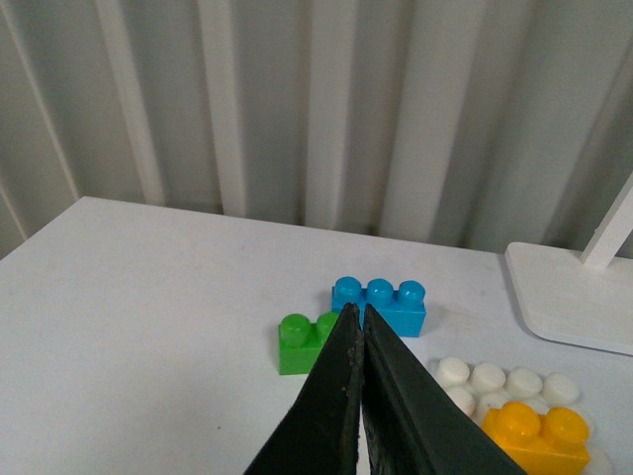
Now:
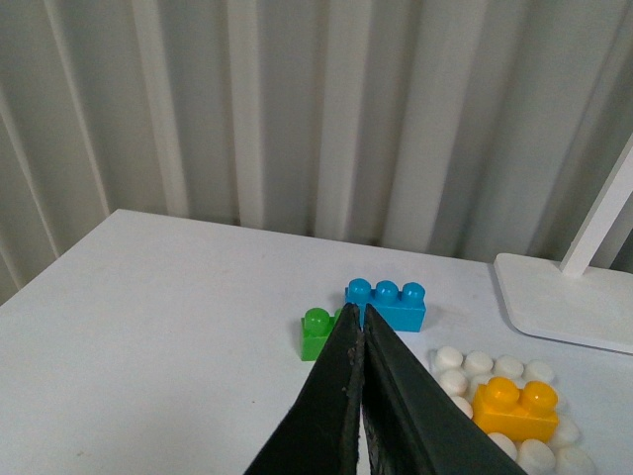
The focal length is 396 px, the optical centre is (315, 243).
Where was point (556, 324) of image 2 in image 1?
[578, 327]
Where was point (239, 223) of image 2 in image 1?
[221, 210]
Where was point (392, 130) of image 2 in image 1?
[388, 103]
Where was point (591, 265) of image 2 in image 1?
[618, 256]
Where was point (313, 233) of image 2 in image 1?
[302, 220]
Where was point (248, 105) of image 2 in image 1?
[223, 76]
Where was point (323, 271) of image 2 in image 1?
[311, 266]
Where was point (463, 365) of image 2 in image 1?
[470, 380]
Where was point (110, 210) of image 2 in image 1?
[79, 197]
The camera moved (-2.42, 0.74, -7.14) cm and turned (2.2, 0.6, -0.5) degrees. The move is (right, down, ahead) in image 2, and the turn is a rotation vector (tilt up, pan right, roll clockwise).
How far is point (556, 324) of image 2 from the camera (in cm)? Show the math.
Same point in image 1: (578, 327)
Lens distortion: small
Corrected for the turn = (578, 327) rotated by (-2.2, -0.6, 0.5) degrees = (574, 345)
Parallax in y = 345 − 324 = 21 px
Pixels from centre = 345 − 243 = 102 px
Depth = (focal length × move down − pixels from centre × move ahead) / parallax = (396 × 0.74 − 102 × (-7.14)) / 21 = (293.04 − (-728.28)) / 21 = 1021.32 / 21 = 48.6 cm
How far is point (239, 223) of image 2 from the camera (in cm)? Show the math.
Same point in image 1: (221, 210)
Lens distortion: small
Corrected for the turn = (221, 210) rotated by (-2.2, -0.6, 0.5) degrees = (217, 224)
Parallax in x = 217 − 239 = -22 px
Pixels from centre = 217 − 315 = -98 px
Depth = (focal length × move right − pixels from centre × move ahead) / parallax = (396 × (-2.42) − (-98) × (-7.14)) / (-22) = (-958.32 − 699.72) / (-22) = -1658.04 / (-22) = 75.4 cm
